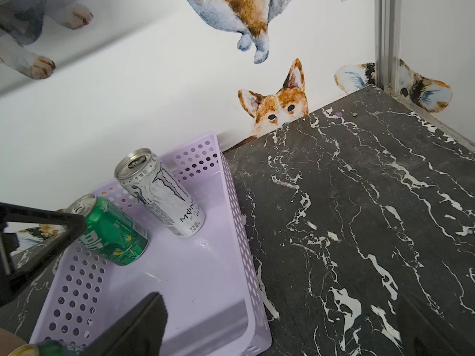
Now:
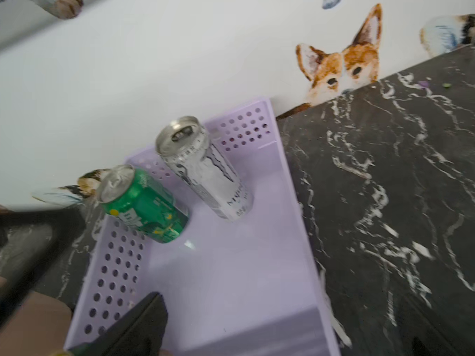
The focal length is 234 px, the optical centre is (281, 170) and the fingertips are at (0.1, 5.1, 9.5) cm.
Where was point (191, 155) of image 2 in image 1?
[144, 177]
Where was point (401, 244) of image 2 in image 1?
[319, 234]
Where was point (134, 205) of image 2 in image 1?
[95, 227]
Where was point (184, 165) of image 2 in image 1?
[139, 186]
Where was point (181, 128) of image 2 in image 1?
[137, 158]
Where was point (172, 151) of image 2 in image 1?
[128, 176]
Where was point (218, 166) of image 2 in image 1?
[169, 186]
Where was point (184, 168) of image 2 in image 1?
[138, 188]
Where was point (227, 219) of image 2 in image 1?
[182, 235]
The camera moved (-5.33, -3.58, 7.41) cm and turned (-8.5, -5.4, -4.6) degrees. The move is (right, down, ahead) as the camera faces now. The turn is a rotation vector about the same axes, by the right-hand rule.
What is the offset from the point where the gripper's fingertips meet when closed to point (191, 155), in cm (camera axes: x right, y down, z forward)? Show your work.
Same point in image 1: (144, 177)
Lens distortion: small, but non-square pixels can throw off triangulation
Depth by eye ≈ 24.4 cm
Right of the camera ≈ -9.3 cm
Down from the camera ≈ -1.4 cm
Offset = (right, down, depth) − fingertips = (-9.3, -1.4, 24.4) − (0.1, 5.1, 9.5) = (-9.4, -6.5, 14.9) cm
Would closing now pinch that exact spot? no
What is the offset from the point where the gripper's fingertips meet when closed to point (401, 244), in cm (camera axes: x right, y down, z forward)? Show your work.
Same point in image 1: (319, 234)
Lens distortion: small
With the camera's turn undone = (319, 234) rotated by (8.5, 5.4, 4.6) degrees = (337, 202)
Disparity in x = 337 − 401 = -64 px
Pixels from centre = 337 − 281 = 56 px
Depth = (focal length × move right − pixels from centre × move ahead) ÷ disparity = (234 × (-5.33) − 56 × 7.41) ÷ (-64) = (-1247.22 − 414.96) ÷ (-64) = -1662.18 ÷ (-64) = 26.0 cm
Right of the camera ≈ 13.4 cm
Down from the camera ≈ 7.6 cm
Offset = (right, down, depth) − fingertips = (13.4, 7.6, 26.0) − (0.1, 5.1, 9.5) = (13.3, 2.5, 16.5) cm
Would closing now pinch that exact spot? no
